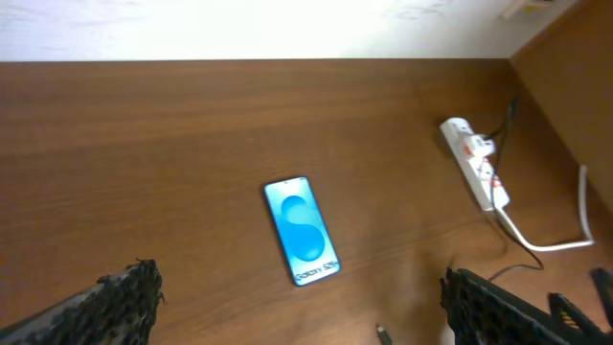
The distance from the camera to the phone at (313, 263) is 45.3 cm.
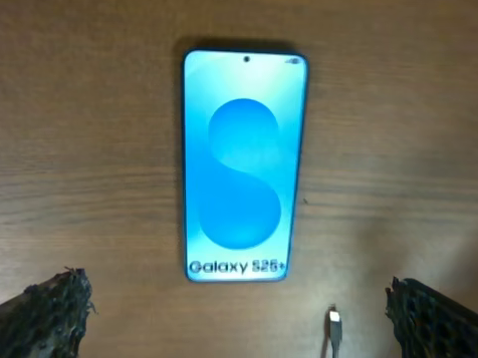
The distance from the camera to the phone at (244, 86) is 19.4 cm.
